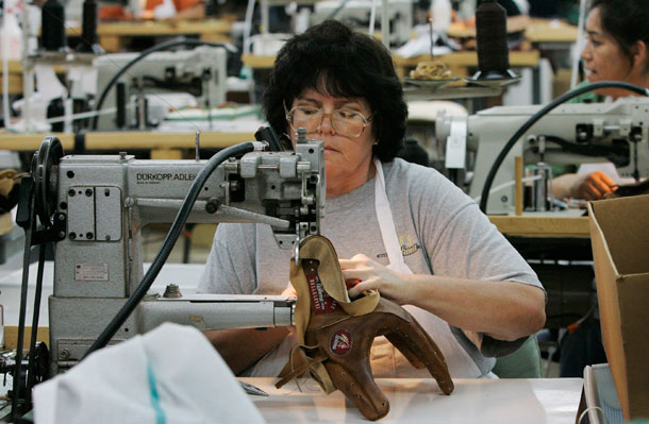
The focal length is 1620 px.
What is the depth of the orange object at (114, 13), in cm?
843.6
